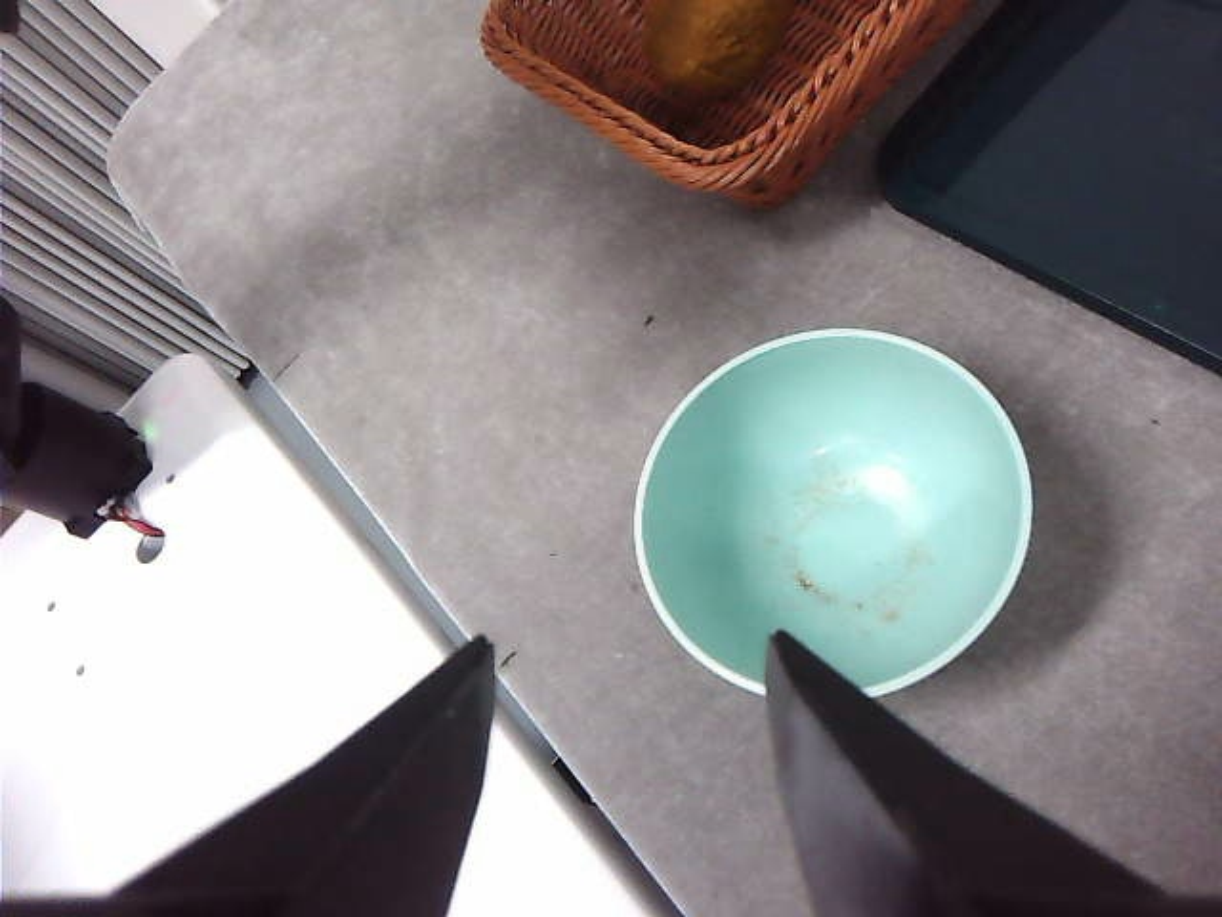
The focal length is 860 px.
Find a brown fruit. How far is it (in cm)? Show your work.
Position in the image: (711, 39)
Edges: (644, 48), (778, 48)
Apparent size = 778 - 644 = 134 px
Physical size: about 5.9 cm
Depth = focal length * physical size / apparent size = 860 * 5.9 / 134 = 37.9 cm
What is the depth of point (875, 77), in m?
0.343
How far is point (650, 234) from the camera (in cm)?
40.2
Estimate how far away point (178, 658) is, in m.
0.414
